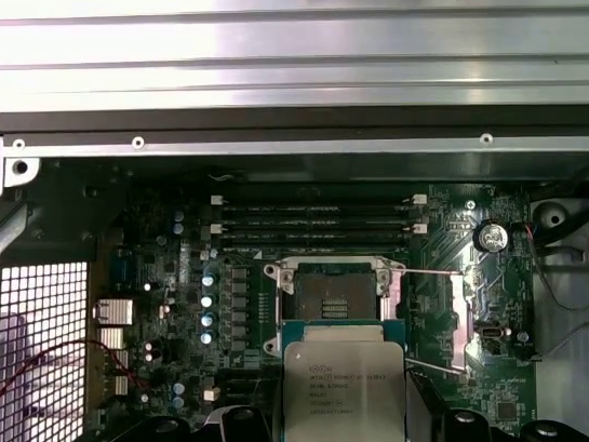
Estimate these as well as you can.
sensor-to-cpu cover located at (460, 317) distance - 30 cm
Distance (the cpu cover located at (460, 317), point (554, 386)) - 9 cm
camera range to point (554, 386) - 31 cm
